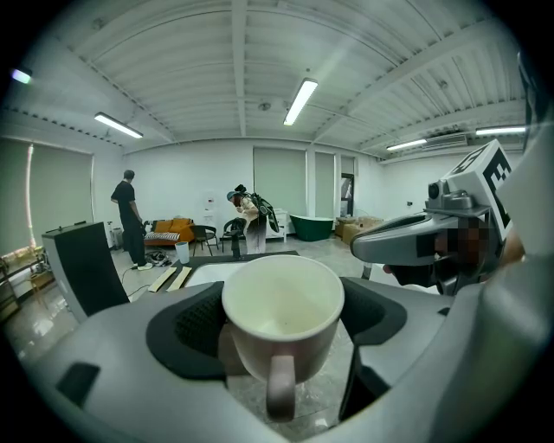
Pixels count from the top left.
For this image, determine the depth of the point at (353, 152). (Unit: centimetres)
approx. 362.9 cm
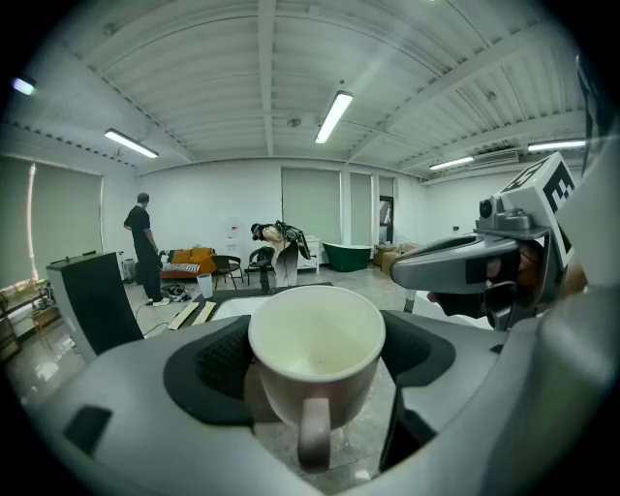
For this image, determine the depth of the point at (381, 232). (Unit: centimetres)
approx. 407.7 cm
